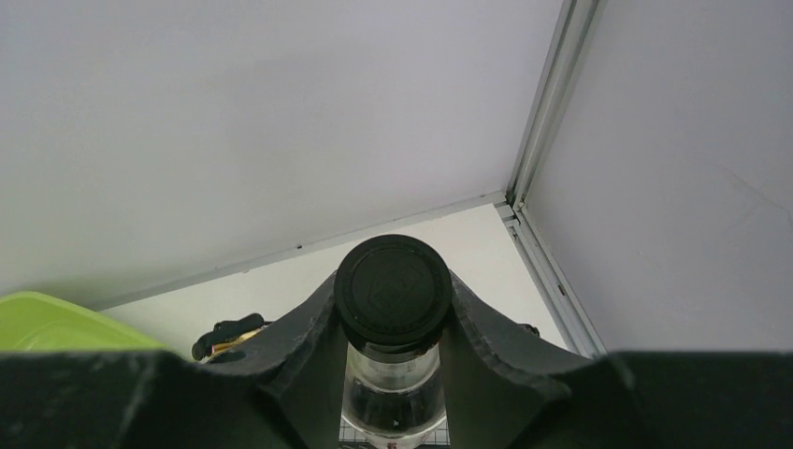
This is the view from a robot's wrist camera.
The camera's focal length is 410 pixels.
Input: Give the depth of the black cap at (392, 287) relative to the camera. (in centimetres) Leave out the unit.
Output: 10.1
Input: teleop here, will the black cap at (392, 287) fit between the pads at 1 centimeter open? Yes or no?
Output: no
